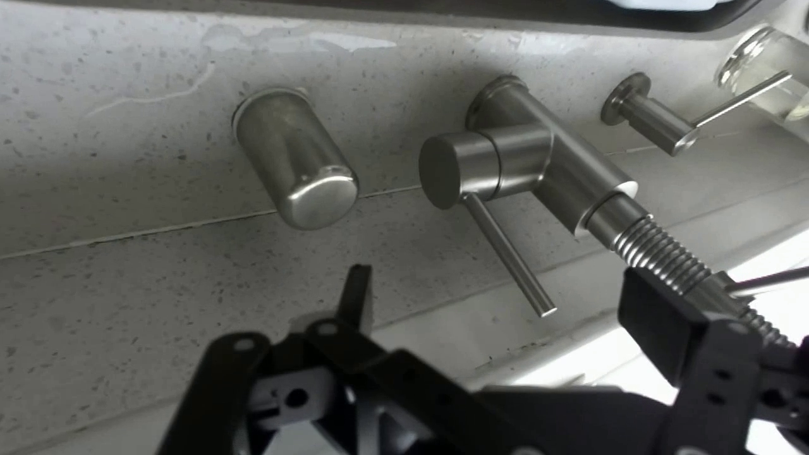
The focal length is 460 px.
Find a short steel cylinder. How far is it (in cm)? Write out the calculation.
Location: (296, 158)
Endpoints: (259, 92), (333, 223)
Size in pixels = √((333 − 259)² + (223 − 92)²) = 150 px
Actual size ≈ 7.7 cm
Depth = focal length × actual size ÷ size in pixels = 460 × 7.7 ÷ 150 = 23.6 cm
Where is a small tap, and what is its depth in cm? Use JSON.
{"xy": [650, 114], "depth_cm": 40.1}
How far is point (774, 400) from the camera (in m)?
0.113
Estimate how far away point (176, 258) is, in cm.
25.5
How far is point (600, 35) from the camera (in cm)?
34.9
